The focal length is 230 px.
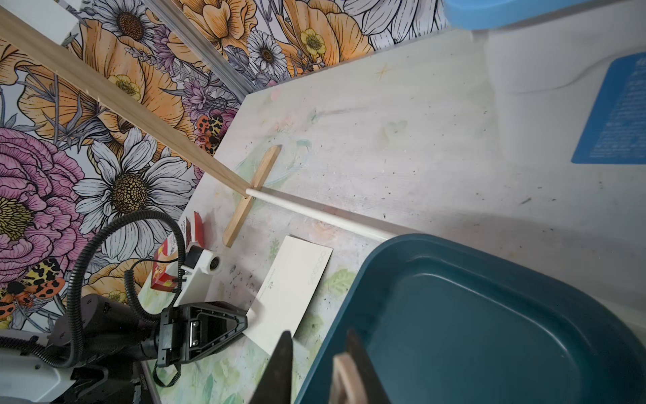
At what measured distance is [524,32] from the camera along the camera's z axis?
120mm

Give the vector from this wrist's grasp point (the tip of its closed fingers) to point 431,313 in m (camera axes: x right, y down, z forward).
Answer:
(0.109, 0.041, 0.121)

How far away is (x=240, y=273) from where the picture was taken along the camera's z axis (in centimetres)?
41.1

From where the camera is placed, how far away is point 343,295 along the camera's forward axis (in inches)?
11.09

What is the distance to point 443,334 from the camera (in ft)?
0.672

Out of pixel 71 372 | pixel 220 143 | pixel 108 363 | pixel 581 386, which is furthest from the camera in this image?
pixel 220 143

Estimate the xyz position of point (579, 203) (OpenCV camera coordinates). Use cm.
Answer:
(22.4, -0.6, 19.2)

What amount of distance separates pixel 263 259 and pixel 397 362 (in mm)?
251

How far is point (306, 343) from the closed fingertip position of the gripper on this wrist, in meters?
0.217

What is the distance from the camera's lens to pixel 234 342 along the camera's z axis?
0.354 meters

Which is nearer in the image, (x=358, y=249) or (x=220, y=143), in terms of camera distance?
(x=358, y=249)

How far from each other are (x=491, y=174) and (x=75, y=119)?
803 mm

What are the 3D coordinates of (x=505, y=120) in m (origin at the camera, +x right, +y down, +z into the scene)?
(0.153, -0.069, 0.184)

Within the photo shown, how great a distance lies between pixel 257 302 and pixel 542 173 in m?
0.378

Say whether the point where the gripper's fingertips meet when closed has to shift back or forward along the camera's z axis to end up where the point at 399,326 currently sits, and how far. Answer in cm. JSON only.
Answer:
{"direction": "forward", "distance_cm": 13.2}

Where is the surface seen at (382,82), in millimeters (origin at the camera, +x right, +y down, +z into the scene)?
(114, -211, 397)

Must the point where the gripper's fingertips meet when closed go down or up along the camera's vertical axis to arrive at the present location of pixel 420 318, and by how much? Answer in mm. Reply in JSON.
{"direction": "down", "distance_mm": 47}

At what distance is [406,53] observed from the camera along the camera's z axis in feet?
1.280

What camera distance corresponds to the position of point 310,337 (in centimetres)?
28.4

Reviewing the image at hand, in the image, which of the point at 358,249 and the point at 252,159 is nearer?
the point at 358,249

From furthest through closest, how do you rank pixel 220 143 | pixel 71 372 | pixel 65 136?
pixel 220 143 → pixel 65 136 → pixel 71 372

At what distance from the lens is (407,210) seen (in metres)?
0.278

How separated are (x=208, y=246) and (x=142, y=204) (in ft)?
0.936

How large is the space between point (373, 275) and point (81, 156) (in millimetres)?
708

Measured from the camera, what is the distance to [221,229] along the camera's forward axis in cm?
51.0

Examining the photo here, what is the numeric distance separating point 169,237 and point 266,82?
0.509 metres
